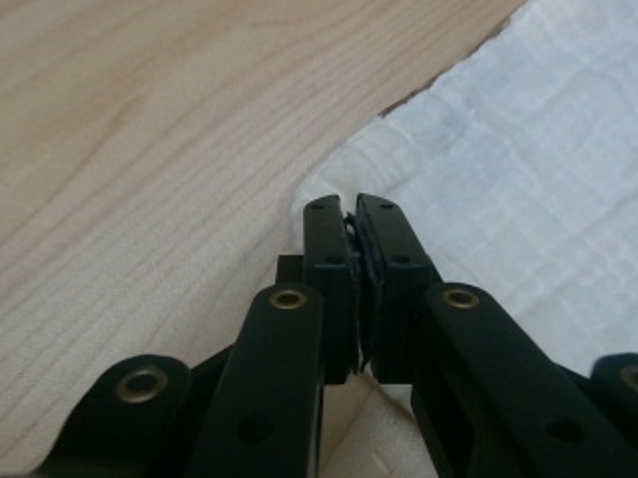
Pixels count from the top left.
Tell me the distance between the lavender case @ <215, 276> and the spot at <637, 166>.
I can't spot any lavender case.
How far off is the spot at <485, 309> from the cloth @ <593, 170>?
3.4 inches.
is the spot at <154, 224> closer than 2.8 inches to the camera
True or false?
False.
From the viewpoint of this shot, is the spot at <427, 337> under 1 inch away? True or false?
False.
